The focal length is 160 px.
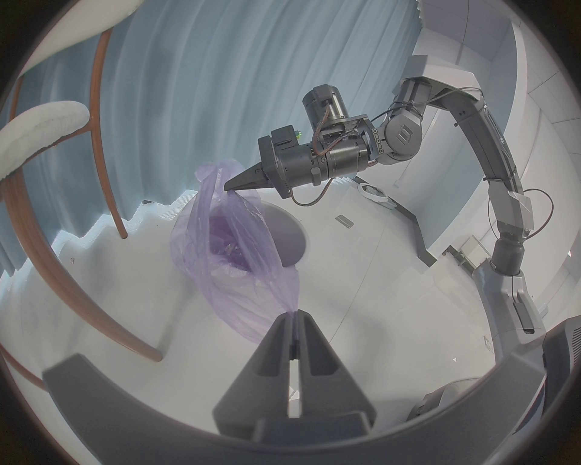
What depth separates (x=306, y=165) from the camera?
0.187 meters

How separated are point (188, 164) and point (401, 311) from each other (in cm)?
109.5

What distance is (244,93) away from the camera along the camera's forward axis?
20.23 inches

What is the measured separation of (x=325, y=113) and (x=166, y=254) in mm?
560

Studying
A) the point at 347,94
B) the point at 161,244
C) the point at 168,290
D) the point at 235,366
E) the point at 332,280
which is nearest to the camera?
the point at 235,366

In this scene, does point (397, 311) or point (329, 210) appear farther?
point (329, 210)

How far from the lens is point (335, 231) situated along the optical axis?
2.882 ft

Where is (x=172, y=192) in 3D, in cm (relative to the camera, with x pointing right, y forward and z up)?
(-46.2, 52.1, 15.9)

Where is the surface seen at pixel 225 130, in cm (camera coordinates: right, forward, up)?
(-25.4, 52.8, 40.5)

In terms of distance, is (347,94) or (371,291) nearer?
(371,291)

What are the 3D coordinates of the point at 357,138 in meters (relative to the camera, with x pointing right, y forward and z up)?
(0.090, 0.180, 0.126)

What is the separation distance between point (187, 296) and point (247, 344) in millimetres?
205

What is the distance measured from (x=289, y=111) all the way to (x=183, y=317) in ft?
3.141

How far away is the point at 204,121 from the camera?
0.489m

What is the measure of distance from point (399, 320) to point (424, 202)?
77.13 inches

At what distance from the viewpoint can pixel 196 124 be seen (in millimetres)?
467

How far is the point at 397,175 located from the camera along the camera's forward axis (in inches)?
70.36

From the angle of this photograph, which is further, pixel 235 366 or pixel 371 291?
pixel 371 291

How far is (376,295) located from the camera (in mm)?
590

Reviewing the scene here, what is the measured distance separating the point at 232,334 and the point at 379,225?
4.186ft

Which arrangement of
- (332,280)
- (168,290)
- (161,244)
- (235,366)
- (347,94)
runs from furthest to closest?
(347,94) > (332,280) > (161,244) > (168,290) > (235,366)

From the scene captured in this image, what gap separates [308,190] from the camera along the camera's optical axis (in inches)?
47.76

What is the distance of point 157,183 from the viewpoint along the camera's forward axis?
467mm
